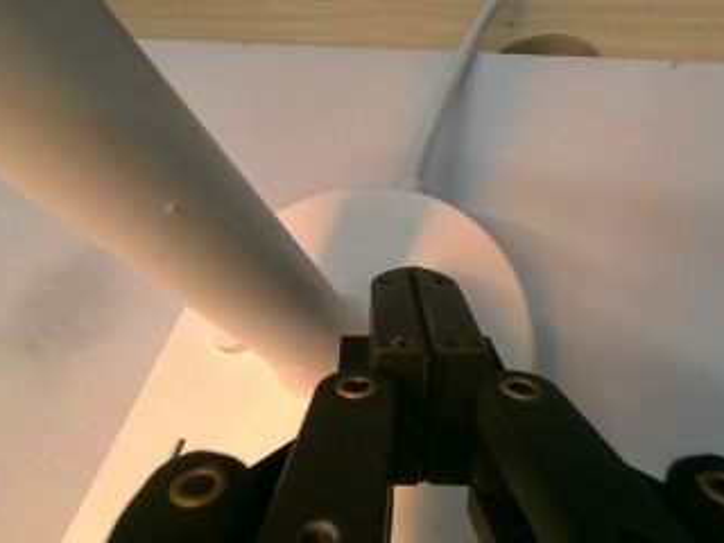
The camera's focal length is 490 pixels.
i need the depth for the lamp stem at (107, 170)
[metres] Close to 0.055 metres.
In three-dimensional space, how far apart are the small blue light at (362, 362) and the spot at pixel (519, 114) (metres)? I can't answer that: there isn't a small blue light in the photo.
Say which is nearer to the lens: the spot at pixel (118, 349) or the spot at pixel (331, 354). The spot at pixel (331, 354) is closest.
